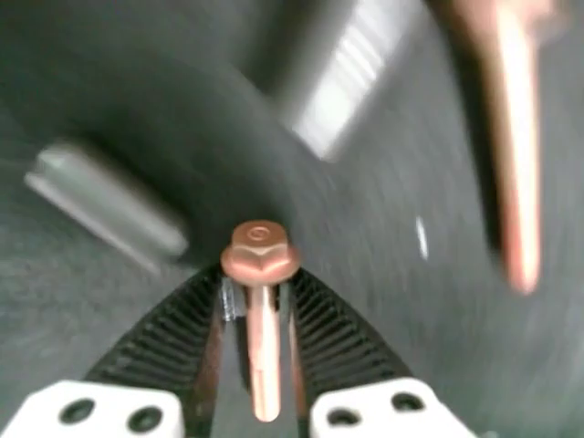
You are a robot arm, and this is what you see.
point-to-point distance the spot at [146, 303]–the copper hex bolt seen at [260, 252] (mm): 52
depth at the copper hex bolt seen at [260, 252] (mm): 107
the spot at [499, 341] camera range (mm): 138
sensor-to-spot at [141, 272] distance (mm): 129
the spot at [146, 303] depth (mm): 135
